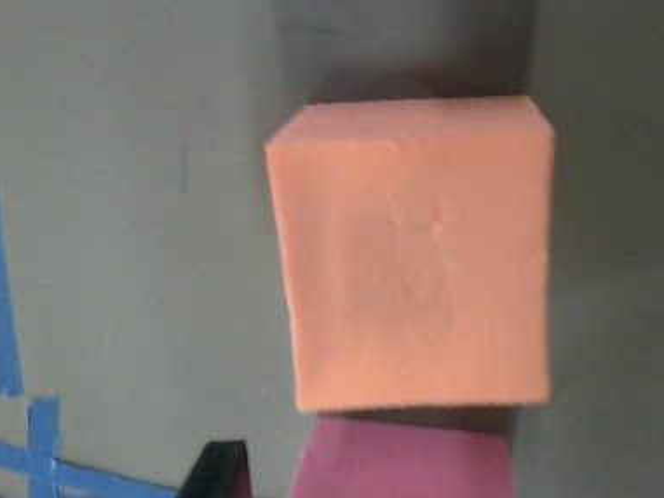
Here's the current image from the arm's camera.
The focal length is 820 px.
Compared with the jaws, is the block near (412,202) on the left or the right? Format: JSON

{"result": "left"}

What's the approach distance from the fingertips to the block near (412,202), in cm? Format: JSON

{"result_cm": 2.4}

